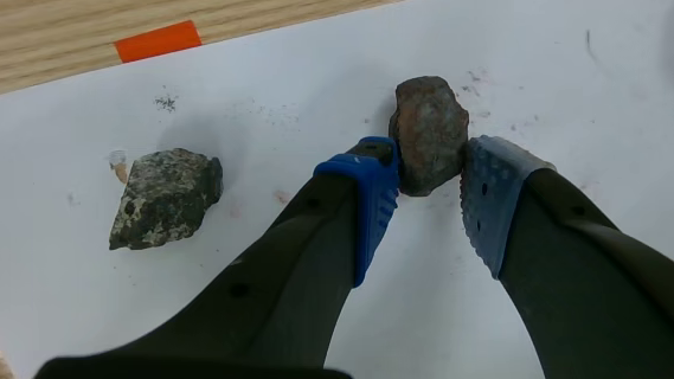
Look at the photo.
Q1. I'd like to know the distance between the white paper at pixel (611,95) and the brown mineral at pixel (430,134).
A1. Straight-line distance, the white paper at pixel (611,95) to the brown mineral at pixel (430,134): 5.3 centimetres.

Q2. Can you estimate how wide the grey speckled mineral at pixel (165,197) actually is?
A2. A gripper closing on the grey speckled mineral at pixel (165,197) needs an opening of about 1.9 centimetres.

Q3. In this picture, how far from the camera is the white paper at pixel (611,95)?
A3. From where the picture was taken, the white paper at pixel (611,95) is about 13.1 centimetres away.

